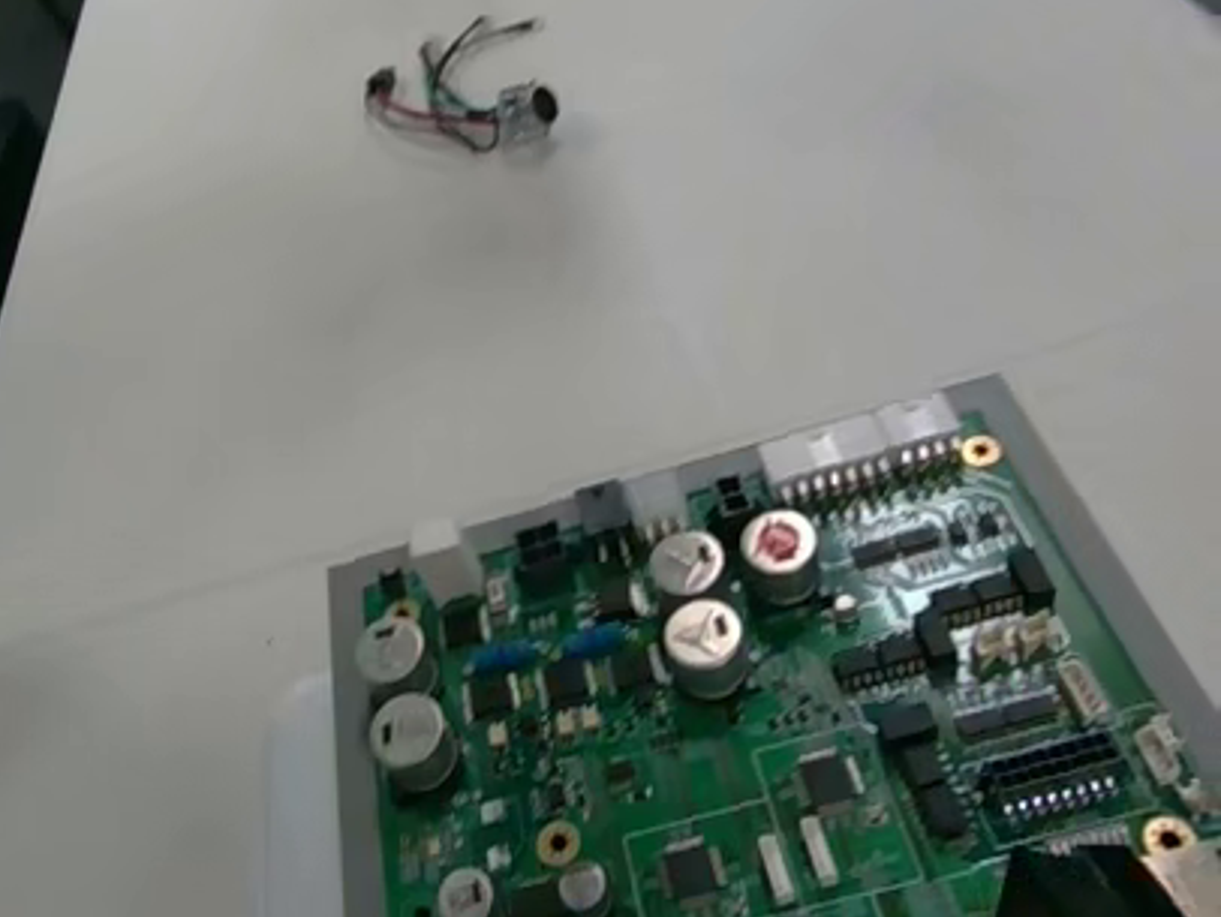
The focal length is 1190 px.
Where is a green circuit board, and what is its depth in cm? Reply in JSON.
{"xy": [816, 876], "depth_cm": 24.1}
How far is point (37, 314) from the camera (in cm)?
71.9
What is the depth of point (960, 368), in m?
0.499
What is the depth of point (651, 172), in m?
0.656
